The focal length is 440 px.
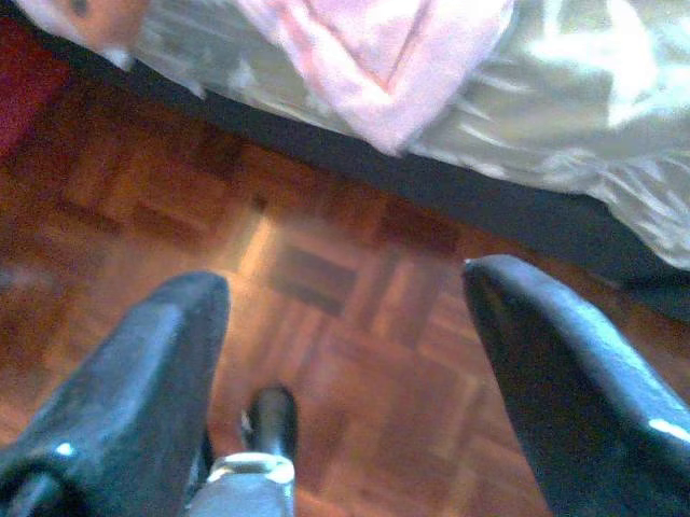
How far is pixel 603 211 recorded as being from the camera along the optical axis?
1.504 ft

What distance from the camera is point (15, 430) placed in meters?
0.68

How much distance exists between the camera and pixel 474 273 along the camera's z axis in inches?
3.85

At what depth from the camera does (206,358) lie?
87 millimetres

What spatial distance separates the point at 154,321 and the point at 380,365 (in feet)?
2.14

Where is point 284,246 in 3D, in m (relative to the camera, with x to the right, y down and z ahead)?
(-0.098, -0.017, 0.712)

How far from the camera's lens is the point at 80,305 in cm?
70.9

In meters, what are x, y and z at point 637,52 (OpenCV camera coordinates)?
(0.204, -0.143, 0.297)

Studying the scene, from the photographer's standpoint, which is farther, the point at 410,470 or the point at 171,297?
the point at 410,470

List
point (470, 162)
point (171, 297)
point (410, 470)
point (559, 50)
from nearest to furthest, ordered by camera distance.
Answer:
point (171, 297)
point (559, 50)
point (470, 162)
point (410, 470)

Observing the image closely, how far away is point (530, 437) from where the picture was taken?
78mm

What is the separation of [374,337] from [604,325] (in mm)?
643

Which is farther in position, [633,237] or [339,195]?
[339,195]

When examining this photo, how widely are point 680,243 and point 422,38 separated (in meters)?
0.33

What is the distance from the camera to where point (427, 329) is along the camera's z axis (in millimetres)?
700

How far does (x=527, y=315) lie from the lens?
0.08m

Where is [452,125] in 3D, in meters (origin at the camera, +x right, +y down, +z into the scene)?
(0.096, -0.116, 0.380)

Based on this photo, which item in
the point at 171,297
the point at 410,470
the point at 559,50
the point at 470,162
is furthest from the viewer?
the point at 410,470

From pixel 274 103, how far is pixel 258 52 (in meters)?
0.08

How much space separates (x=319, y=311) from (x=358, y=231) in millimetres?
147

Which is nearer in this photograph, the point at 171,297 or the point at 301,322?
the point at 171,297

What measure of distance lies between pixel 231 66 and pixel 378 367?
0.49 m

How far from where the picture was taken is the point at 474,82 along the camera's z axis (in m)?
0.33
